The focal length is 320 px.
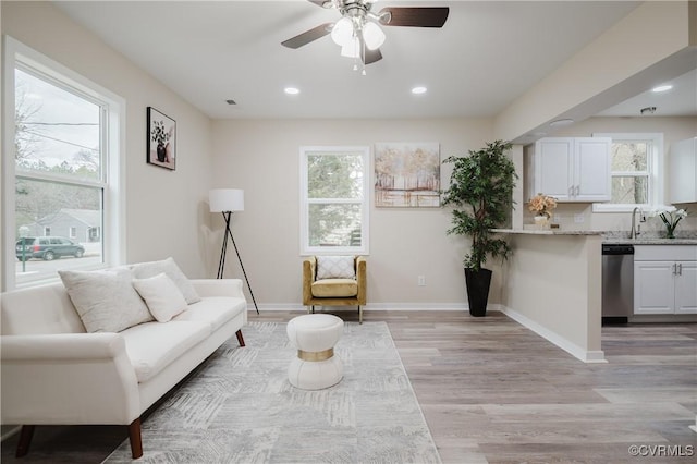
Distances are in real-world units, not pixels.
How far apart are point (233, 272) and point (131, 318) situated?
2.28 m

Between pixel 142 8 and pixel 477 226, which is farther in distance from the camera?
pixel 477 226

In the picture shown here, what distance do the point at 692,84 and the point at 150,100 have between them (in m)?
5.44

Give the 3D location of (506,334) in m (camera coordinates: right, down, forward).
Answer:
(1.66, 1.08, 3.37)

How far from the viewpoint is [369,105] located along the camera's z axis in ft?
12.5

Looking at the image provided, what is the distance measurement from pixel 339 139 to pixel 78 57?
108 inches

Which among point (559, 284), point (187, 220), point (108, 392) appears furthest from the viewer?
point (187, 220)

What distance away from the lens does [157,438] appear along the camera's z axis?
1.74 m

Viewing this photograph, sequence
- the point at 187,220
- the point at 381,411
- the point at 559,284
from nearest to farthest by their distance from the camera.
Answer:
the point at 381,411
the point at 559,284
the point at 187,220

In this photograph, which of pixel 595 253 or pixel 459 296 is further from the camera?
pixel 459 296

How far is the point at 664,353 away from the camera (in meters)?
2.88

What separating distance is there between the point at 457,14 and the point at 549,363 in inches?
108

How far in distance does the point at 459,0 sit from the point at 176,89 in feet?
9.39

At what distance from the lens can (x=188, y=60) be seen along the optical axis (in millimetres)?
2783

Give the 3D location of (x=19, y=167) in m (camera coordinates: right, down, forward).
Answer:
(-2.00, -0.39, 1.95)

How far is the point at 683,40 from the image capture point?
5.93 ft

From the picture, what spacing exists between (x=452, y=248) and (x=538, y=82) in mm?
2135

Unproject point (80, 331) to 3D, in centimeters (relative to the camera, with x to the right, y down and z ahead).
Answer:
(-161, 60, 193)

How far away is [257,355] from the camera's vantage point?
2.86 meters

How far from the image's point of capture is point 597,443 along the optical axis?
1.70 meters

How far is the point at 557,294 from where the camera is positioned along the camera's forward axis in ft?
10.3

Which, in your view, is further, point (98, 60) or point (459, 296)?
point (459, 296)

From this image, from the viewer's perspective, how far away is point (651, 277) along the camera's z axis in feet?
12.0
